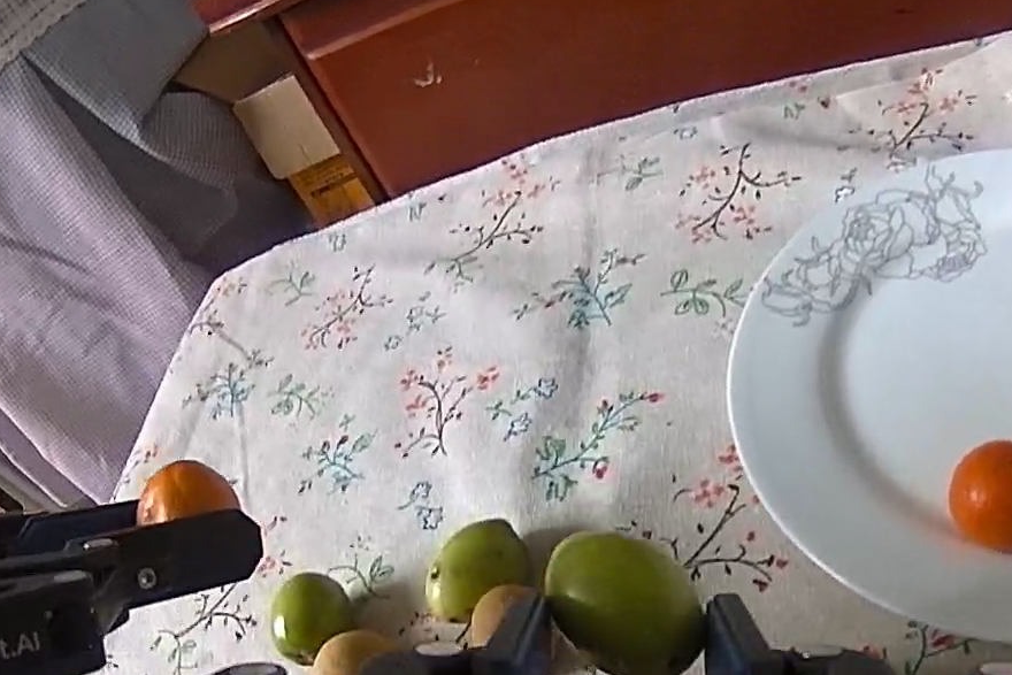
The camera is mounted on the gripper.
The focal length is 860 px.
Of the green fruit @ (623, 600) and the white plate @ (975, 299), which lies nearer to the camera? green fruit
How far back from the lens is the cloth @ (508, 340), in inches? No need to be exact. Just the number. 14
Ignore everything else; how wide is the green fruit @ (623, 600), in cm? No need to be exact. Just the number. 3
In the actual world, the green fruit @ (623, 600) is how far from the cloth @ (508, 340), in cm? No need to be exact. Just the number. 23
